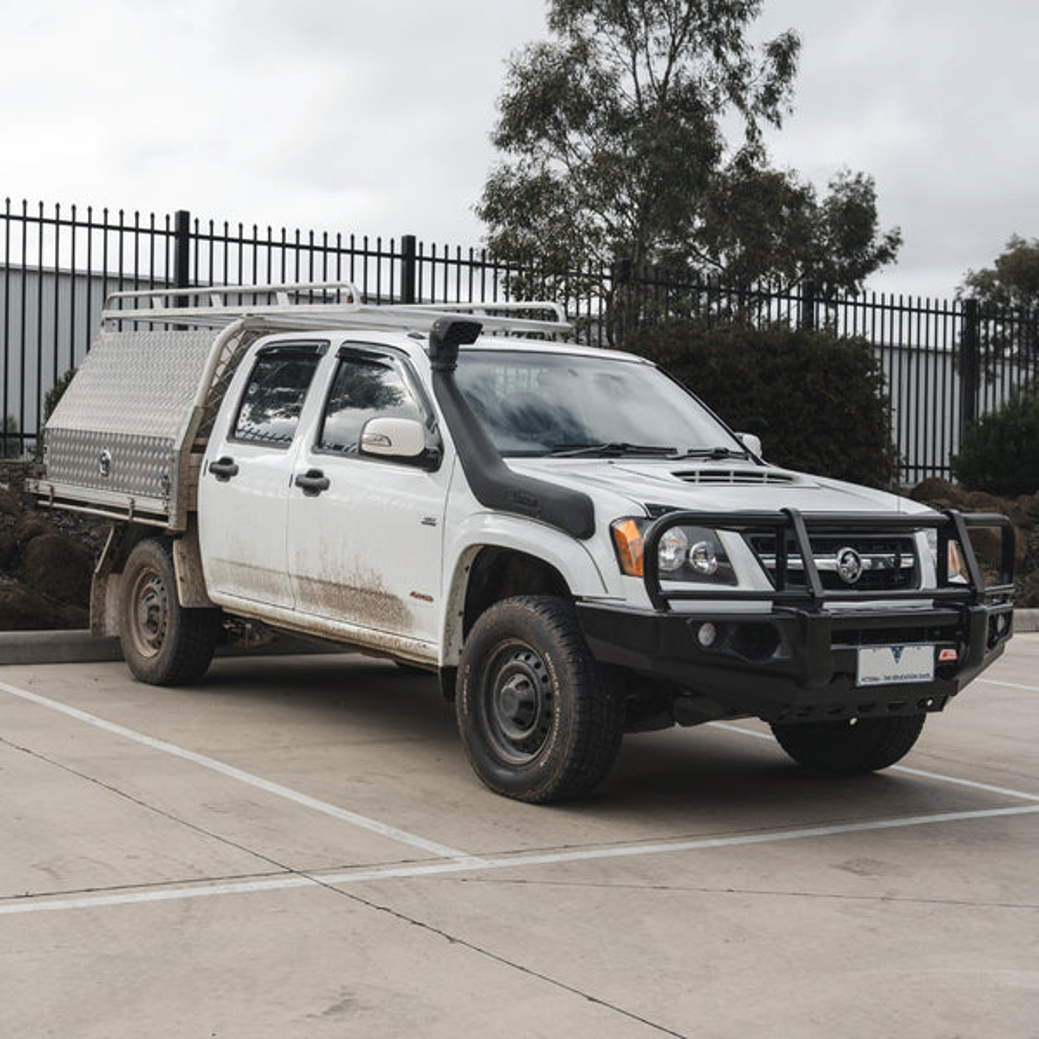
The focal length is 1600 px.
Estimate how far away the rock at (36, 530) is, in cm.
1190.6
